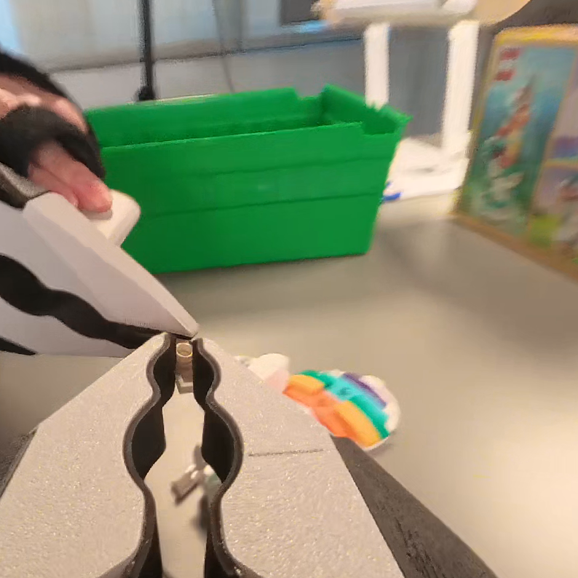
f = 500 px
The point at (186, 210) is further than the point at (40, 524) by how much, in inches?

12.9

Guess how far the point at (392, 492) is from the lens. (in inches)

3.3

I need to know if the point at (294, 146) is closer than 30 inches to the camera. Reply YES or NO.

YES

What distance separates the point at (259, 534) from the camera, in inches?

2.8

